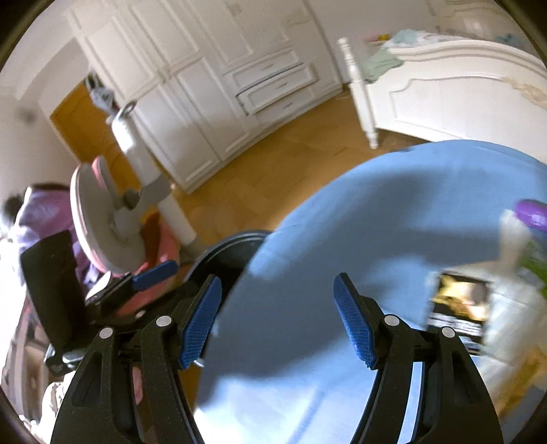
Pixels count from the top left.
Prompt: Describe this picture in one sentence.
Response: A black robot gripper reaches over a blue surface with a few items at its right side, in a room with a wooden floor and pale furniture.

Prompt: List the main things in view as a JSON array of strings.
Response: ["black gripper", "blue surface", "small black item", "purple item", "white cabinets", "drawers", "white bed frame", "wooden floor", "round black object"]

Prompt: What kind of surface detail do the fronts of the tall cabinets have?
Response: The cabinet fronts have rectangular panels with moulded edges.

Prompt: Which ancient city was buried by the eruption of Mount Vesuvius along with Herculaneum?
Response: Pompeii

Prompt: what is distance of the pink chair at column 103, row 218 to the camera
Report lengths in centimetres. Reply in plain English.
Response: The pink chair at column 103, row 218 sits about 47.4 centimetres away.

